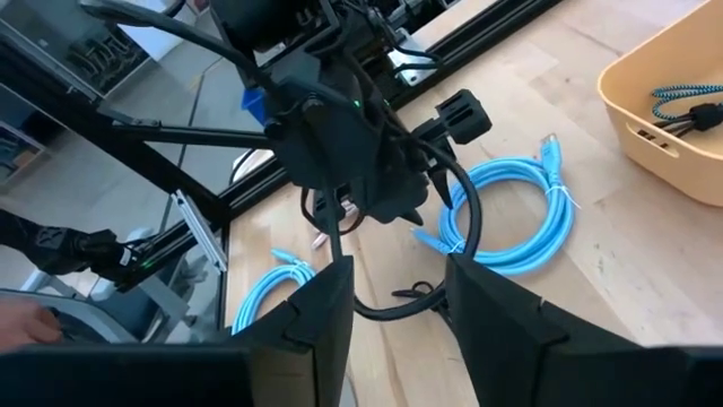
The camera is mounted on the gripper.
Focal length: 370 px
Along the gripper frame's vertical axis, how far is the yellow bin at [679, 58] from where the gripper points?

6.6 cm up

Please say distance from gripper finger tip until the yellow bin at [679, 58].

about 37.4 cm

